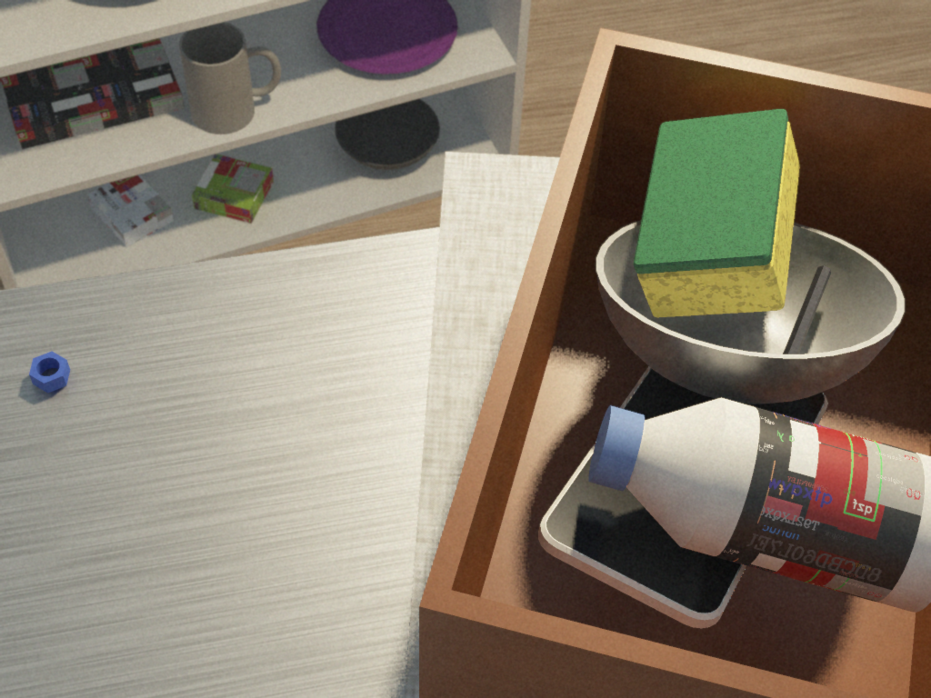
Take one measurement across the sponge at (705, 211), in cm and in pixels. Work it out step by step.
Real size ≈ 6.4 cm
Edge pixels: (645, 205), (793, 221)
Size in pixels = √((793 − 645)² + (221 − 205)²) = 149 px
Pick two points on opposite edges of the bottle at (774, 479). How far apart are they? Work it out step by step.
Real size ≈ 5.8 cm
Edge pixels: (750, 566), (792, 417)
Size in pixels = √((792 − 750)² + (566 − 417)²) = 155 px
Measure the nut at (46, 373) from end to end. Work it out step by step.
Real size ≈ 1.8 cm
Edge pixels: (31, 379), (69, 364)
Size in pixels = √((69 − 31)² + (379 − 364)²) = 41 px
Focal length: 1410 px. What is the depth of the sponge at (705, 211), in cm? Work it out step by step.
Distance from the camera = focal length × real size / size in pixels = 1410 × 6.4 / 149 = 60.6 cm
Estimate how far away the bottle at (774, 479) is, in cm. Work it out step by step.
Distance from the camera = focal length × real size / size in pixels = 1410 × 5.8 / 155 = 52.8 cm
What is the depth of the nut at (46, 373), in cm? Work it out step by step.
Distance from the camera = focal length × real size / size in pixels = 1410 × 1.8 / 41 = 61.9 cm
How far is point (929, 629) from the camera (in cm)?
57.6
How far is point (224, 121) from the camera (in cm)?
167.4
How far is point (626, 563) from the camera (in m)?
0.534
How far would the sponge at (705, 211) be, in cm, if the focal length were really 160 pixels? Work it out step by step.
Distance from the camera = focal length × real size / size in pixels = 160 × 6.4 / 149 = 6.9 cm
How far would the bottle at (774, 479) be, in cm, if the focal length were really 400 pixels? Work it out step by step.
Distance from the camera = focal length × real size / size in pixels = 400 × 5.8 / 155 = 15.0 cm
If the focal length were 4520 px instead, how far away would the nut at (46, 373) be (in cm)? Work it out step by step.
Distance from the camera = focal length × real size / size in pixels = 4520 × 1.8 / 41 = 198.4 cm
